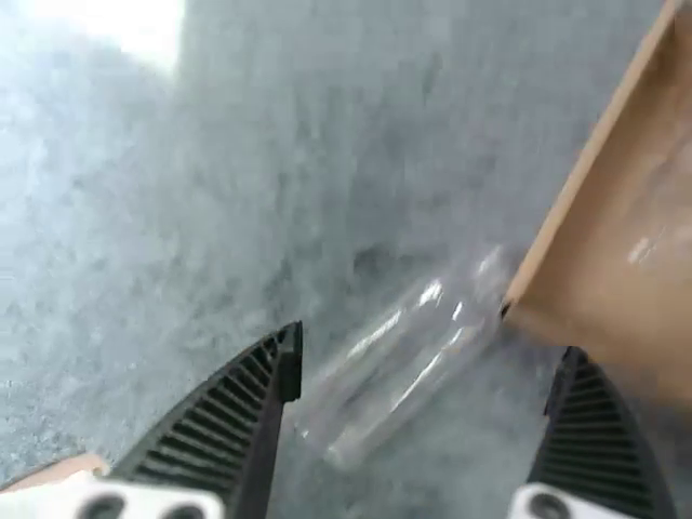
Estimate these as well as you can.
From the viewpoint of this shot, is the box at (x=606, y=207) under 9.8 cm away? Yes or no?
No
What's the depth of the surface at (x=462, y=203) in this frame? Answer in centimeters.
It's about 24.3 cm away.
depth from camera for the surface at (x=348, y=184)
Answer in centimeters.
The surface at (x=348, y=184) sits about 26.1 cm away.
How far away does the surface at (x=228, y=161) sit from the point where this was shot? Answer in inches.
It's about 11.1 in away.
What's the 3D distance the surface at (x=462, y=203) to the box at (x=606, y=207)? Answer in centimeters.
Straight line: 6.5 cm.
